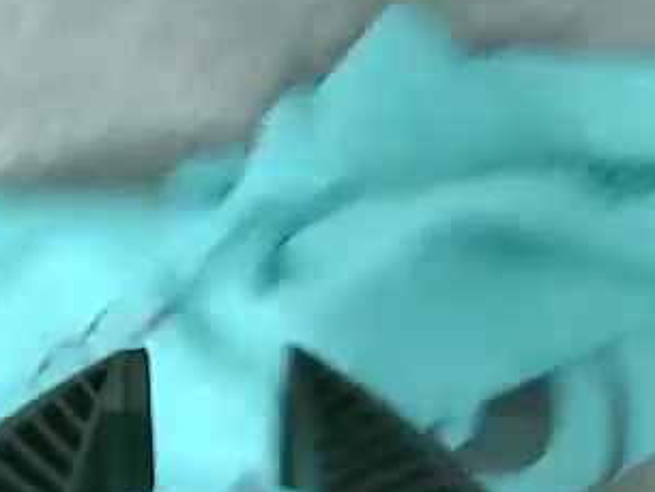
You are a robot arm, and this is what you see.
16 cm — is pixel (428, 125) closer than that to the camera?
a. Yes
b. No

b.

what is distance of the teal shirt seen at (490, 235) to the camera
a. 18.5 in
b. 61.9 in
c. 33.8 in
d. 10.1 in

d.

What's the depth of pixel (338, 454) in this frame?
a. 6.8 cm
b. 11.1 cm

b.

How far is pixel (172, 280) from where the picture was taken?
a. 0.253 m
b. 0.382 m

a.

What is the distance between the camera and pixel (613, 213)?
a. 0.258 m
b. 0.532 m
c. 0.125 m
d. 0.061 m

a.

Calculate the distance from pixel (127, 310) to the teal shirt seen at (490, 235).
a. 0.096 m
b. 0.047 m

a.

